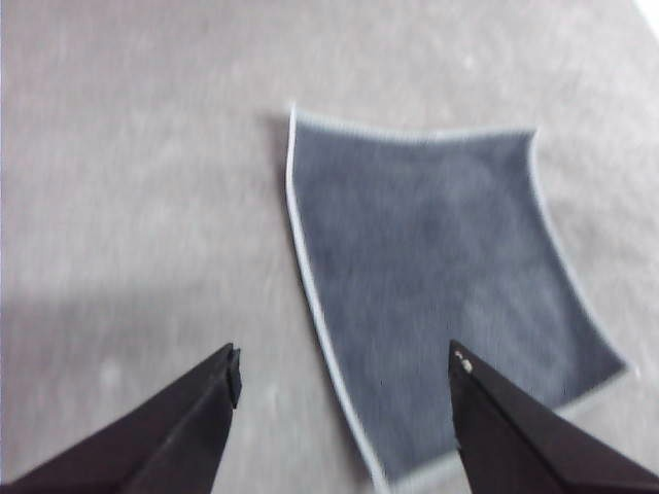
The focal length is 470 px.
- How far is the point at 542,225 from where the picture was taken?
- 425 mm
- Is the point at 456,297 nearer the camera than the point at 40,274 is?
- No
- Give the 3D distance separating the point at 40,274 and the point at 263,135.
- 155 mm
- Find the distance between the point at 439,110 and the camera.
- 420 mm
